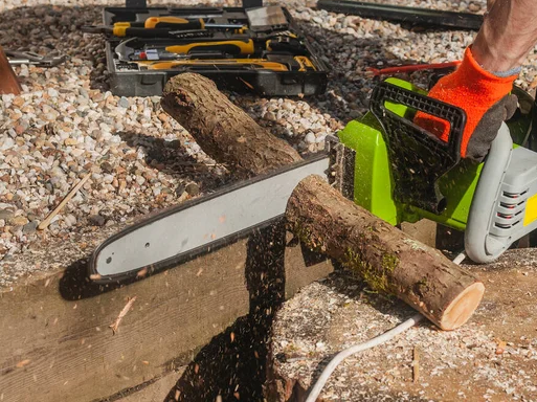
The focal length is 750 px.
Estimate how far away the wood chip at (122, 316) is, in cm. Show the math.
Edge pixels: (135, 295), (113, 334)
True size ≈ 14.0 cm
Size in the image = √((135 − 113)² + (334 − 295)²) = 45 px
Distance = focal length × true size ÷ size in the image = 750 × 14.0 ÷ 45 = 233.3 cm
